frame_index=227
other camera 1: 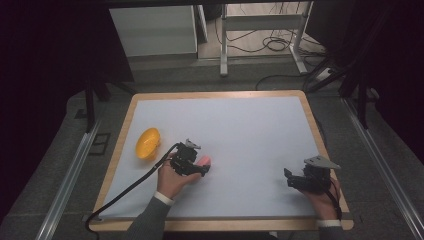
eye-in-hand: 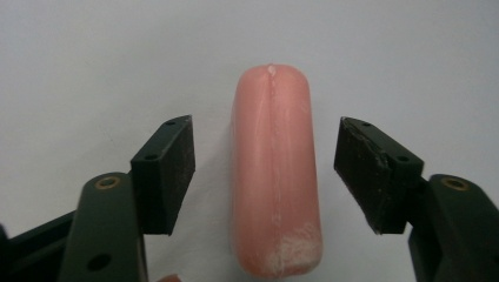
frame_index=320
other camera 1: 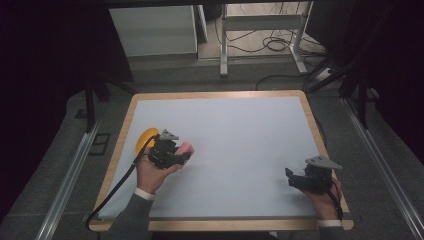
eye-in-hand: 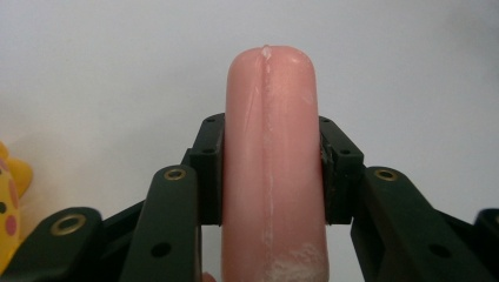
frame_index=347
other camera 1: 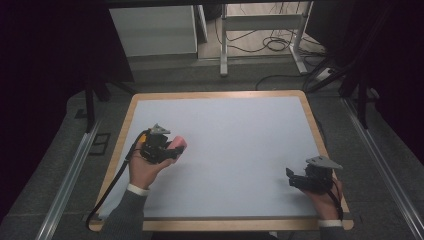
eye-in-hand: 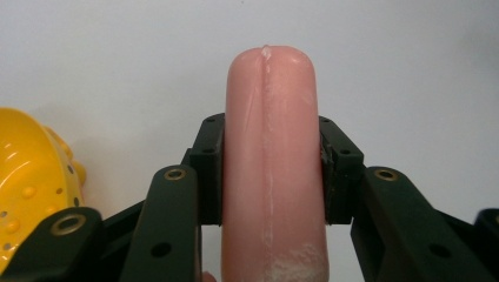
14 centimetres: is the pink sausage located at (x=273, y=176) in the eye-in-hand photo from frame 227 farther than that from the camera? Nope
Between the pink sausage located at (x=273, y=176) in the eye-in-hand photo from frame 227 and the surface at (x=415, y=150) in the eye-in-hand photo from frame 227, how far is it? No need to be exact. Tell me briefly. 11 centimetres
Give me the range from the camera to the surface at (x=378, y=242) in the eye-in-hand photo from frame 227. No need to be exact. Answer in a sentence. It's about 13 centimetres away.
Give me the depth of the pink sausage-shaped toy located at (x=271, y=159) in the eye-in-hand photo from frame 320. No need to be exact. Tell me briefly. 8 centimetres or so.
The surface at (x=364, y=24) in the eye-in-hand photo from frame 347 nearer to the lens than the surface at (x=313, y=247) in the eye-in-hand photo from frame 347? Nope
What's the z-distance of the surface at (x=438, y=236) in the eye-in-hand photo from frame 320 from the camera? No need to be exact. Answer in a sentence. The camera is 5 centimetres from the surface at (x=438, y=236) in the eye-in-hand photo from frame 320.
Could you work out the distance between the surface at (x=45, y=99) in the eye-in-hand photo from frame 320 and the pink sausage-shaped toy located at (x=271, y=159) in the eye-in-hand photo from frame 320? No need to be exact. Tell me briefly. Around 21 centimetres, point to point.
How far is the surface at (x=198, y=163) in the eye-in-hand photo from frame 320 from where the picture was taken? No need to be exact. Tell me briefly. 8 centimetres, roughly.
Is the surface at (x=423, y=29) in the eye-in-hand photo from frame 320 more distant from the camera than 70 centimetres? Nope
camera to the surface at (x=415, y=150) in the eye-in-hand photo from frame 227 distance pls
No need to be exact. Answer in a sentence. The surface at (x=415, y=150) in the eye-in-hand photo from frame 227 sits about 15 centimetres away.
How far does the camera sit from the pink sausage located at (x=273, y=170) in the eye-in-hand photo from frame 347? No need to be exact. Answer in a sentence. I'd say 8 centimetres.
